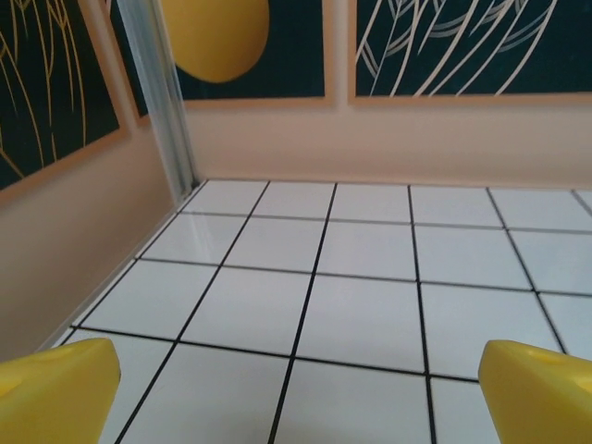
How far into the scene is the spot at pixel (285, 277), counting from the camera? [inches]
approx. 14.3 inches
What distance is the metal corner post at (166, 102) from the camera at? [inches]
approx. 21.1 inches
Pick the nearer of the spot at pixel (136, 168) and the spot at pixel (338, 349).
the spot at pixel (338, 349)
Give me the depth of the spot at pixel (415, 392). [inches]
approx. 9.9 inches
1 inch — is the spot at pixel (32, 397) closer than that to the camera? (yes/no)
no
